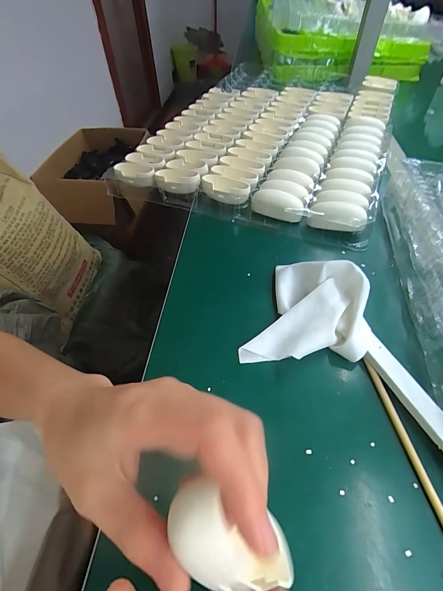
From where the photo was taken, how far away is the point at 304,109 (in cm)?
56.2

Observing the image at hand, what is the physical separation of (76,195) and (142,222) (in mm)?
261

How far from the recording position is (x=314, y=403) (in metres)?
0.237

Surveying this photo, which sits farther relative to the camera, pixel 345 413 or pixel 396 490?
pixel 345 413

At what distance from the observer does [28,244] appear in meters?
0.745

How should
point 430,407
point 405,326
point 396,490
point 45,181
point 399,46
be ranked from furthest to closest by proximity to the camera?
1. point 45,181
2. point 399,46
3. point 405,326
4. point 430,407
5. point 396,490

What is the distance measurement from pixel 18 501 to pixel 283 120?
662 millimetres

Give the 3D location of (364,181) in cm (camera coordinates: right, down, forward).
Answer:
(19.6, -15.6, 39.6)

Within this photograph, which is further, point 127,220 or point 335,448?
point 127,220

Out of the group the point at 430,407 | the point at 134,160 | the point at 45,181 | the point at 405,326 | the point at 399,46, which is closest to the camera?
the point at 430,407

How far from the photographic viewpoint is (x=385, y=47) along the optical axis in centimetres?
73.6

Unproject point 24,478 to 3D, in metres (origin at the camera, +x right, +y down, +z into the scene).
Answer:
(-0.209, 0.193, 0.308)

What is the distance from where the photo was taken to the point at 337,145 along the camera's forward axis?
47.2 cm

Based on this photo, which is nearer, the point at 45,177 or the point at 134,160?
the point at 134,160

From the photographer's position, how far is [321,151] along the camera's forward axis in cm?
45.7

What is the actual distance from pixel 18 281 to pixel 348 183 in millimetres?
781

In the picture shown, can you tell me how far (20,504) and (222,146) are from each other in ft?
1.717

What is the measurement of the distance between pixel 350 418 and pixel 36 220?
850 mm

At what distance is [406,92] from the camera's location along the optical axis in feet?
2.880

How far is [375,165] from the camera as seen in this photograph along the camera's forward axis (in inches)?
16.36

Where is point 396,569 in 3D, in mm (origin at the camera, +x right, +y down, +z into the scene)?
(104, 163, 172)

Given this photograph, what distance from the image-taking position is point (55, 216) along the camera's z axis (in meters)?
0.840

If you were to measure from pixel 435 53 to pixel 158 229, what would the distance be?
1.156m
